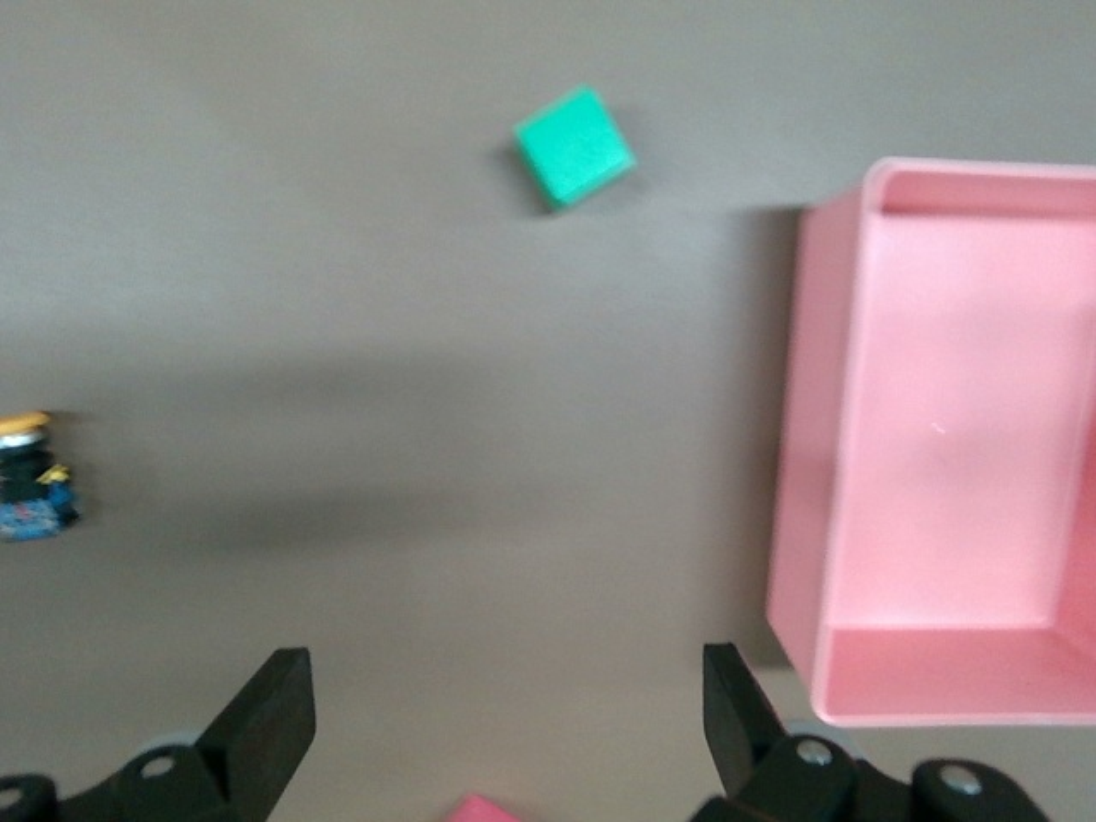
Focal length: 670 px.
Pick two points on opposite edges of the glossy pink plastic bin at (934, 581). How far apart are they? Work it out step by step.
Physical span ≈ 32.3 cm
Edge pixels: (932, 161), (932, 723)
Span in the image = 723 - 161 = 562 px
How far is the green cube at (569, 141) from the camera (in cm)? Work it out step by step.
Physical span ≈ 5.2 cm
Edge pixels: (549, 106), (597, 189)
Span in the image = sqrt((597 - 549)^2 + (189 - 106)^2) = 96 px
Distance = focal length * physical span / span in the image = 670 * 5.2 / 96 = 36.3 cm
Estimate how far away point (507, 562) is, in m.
0.467
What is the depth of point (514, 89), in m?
0.412
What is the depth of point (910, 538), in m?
0.478
